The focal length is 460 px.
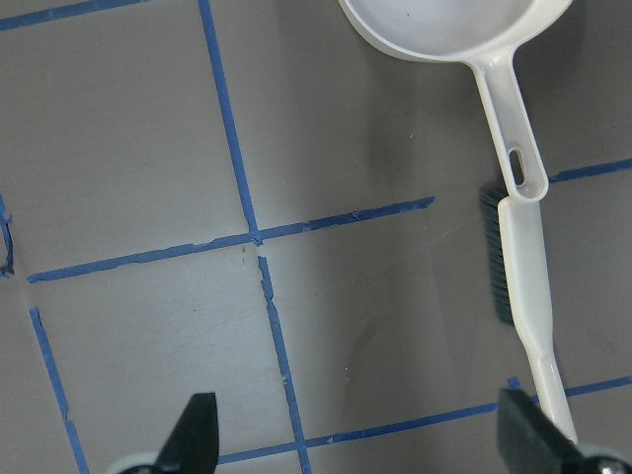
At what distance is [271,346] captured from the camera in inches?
19.55

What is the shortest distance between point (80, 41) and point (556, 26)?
0.44 m

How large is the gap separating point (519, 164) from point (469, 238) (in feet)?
0.29

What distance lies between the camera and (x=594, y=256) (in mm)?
487

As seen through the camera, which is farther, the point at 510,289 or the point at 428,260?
the point at 428,260

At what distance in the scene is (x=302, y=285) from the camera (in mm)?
483

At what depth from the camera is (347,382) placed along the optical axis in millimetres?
509

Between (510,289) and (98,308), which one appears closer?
(510,289)

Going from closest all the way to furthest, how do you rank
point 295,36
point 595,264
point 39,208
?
point 295,36 < point 39,208 < point 595,264

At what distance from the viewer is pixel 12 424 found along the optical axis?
0.51m

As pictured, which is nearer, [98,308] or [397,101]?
[397,101]

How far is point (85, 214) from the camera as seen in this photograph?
45.8 centimetres

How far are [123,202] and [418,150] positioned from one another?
11.62 inches

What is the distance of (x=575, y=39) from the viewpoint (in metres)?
0.44

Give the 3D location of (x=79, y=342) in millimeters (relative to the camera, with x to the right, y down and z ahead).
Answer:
(-259, 112, 487)

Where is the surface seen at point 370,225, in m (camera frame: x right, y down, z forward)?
(0.047, -0.010, 0.472)

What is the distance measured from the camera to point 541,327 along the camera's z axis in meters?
0.45

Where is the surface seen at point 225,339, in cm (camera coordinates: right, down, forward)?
(-10.5, 11.0, 49.3)

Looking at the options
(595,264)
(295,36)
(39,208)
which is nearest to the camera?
(295,36)

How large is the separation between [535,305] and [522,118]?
177mm

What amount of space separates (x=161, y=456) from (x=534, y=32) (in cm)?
43.9

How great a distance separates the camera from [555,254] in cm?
48.5

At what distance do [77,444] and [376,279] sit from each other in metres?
0.38
